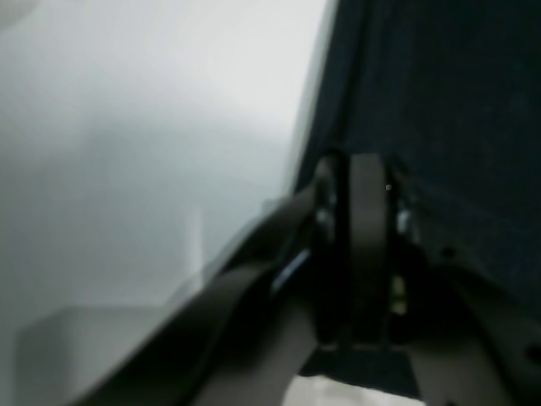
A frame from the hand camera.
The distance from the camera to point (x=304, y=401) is 0.161 metres.
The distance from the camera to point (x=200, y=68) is 0.181 metres.
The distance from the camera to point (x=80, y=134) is 0.187 metres.
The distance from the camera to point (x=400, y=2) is 0.170 metres.
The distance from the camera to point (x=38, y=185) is 0.188 metres.
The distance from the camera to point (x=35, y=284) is 0.183 metres.
